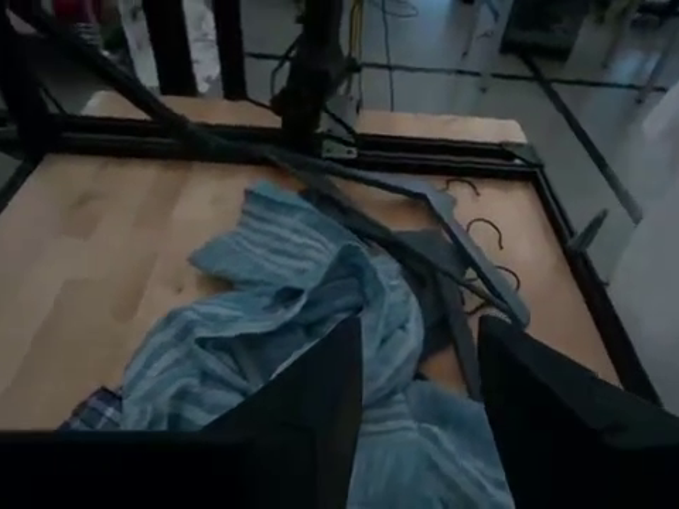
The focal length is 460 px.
[request] If I'm looking through this camera, how far away is the striped shirt at (272,311)? No need to be exact. Say it as you would aloud.
[reply] thirty-six centimetres
[request] From this vantage point, how far off is the point at (64,300)? No need to be exact. Say it as you would aloud.
[reply] fifty-one centimetres
[request] Which of the point at (126,190) and the point at (447,60) is at the greater distance from the camera?
[reply] the point at (447,60)
[request] Is the point at (467,23) farther from the camera than the point at (576,84), or is it the other way around?
[reply] the point at (467,23)
